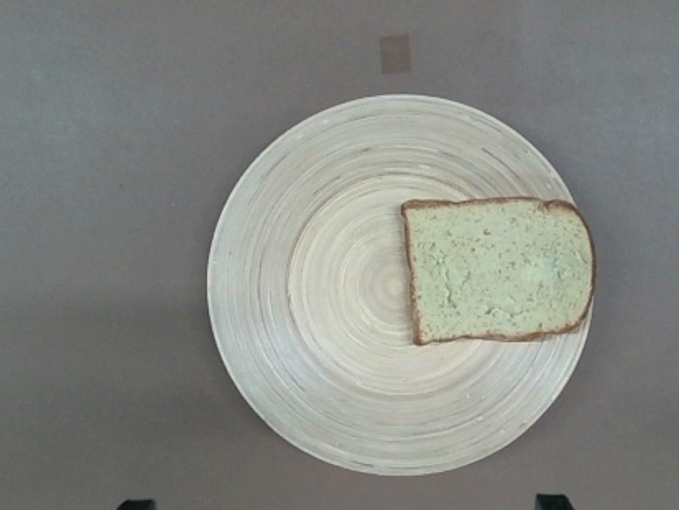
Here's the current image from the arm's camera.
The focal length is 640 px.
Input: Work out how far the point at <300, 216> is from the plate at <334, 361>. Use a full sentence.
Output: A string stretched from the point at <300, 216> to the plate at <334, 361> would measure 12.3 cm.
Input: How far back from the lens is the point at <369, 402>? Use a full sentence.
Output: The point at <369, 402> lies at roughly 52.5 cm from the camera.
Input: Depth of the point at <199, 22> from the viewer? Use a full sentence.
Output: Seen from the camera, the point at <199, 22> lies at a depth of 53.1 cm.
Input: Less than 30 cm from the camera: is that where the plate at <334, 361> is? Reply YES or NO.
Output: NO
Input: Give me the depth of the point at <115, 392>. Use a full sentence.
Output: Relative to the camera, the point at <115, 392> sits at a depth of 56.8 cm.
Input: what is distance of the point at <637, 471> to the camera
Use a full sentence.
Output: The photo places the point at <637, 471> at a depth of 52.6 cm.
